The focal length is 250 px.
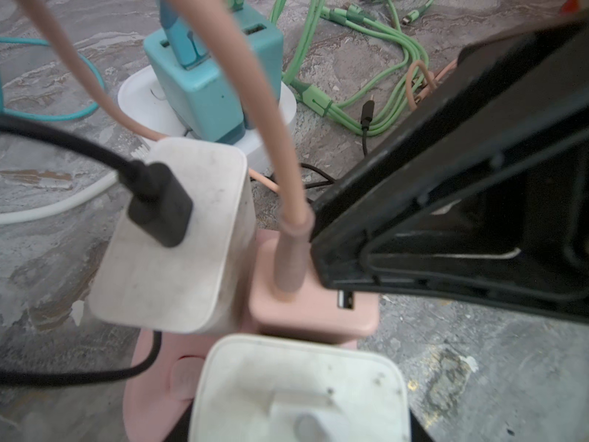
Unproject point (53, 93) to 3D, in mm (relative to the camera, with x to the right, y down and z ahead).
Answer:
(-187, -93, 194)

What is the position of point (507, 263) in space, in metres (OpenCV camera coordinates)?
(0.063, 0.012, 0.073)

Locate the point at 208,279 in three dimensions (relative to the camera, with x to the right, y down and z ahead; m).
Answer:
(-0.023, 0.014, 0.065)

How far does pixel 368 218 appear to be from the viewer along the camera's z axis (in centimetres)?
6.4

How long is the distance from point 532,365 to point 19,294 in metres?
0.300

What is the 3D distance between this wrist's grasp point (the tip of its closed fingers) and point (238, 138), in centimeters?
11.8

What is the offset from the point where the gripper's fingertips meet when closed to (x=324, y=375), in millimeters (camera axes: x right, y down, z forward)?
(8, -20, -38)

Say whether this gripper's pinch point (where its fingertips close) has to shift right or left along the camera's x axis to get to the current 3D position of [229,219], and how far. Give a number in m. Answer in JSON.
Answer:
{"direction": "left", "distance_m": 0.018}

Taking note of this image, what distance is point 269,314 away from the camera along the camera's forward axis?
0.073m

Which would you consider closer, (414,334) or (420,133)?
(420,133)

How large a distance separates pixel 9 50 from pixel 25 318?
0.215 metres

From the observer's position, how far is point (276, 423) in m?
0.050

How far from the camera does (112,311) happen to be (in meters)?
0.061

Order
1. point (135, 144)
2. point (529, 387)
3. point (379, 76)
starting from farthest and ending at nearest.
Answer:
point (379, 76) > point (135, 144) > point (529, 387)

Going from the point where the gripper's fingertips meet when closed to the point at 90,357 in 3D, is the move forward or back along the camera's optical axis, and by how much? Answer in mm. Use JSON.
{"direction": "forward", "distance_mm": 36}

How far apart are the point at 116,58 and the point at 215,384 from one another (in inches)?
10.45

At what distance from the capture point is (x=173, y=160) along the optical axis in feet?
0.257

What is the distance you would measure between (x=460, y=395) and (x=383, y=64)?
0.256 metres

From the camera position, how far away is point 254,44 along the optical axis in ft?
0.390

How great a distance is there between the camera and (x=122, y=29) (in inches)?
9.03

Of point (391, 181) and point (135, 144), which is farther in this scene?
point (135, 144)

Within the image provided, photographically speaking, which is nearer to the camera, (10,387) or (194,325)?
(194,325)

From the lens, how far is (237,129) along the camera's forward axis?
143 mm

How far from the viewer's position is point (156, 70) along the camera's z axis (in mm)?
120

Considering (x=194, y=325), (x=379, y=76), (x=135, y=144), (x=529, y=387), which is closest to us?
(x=194, y=325)

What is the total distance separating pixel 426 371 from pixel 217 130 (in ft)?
0.561

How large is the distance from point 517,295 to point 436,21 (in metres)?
0.325
